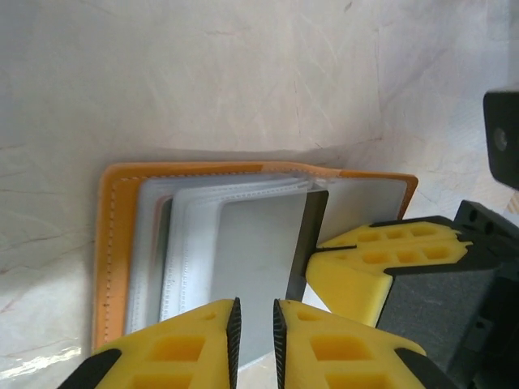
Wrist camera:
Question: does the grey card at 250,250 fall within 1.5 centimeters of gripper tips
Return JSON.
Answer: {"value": false}

